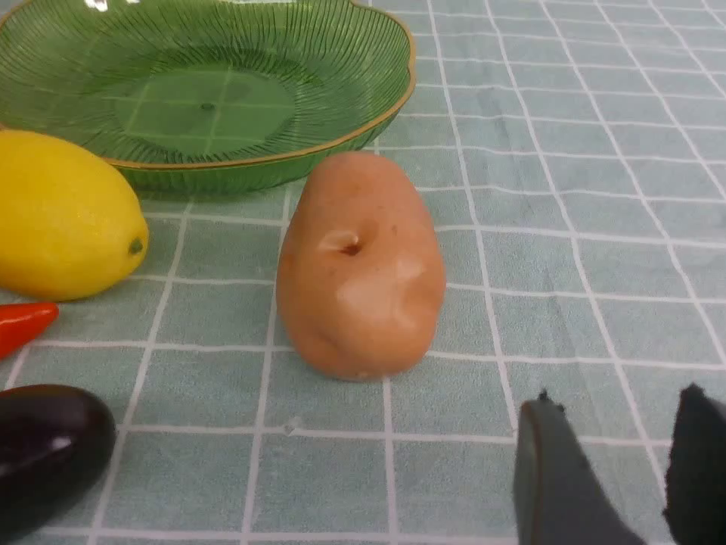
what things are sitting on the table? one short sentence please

there's a green dish, a yellow lemon-like fruit, a lumpy brownish-orange thing, a red pointed thing and a shiny dark purple thing.

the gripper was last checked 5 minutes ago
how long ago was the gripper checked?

5 minutes ago

Work out how far the plate located at 277,45 is from the camera's viewpoint. A rough figure will do. Say it as you would aloud.

forty-eight centimetres

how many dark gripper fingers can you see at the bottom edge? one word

two

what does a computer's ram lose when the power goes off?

the data stored in it

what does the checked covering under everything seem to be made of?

some kind of fabric

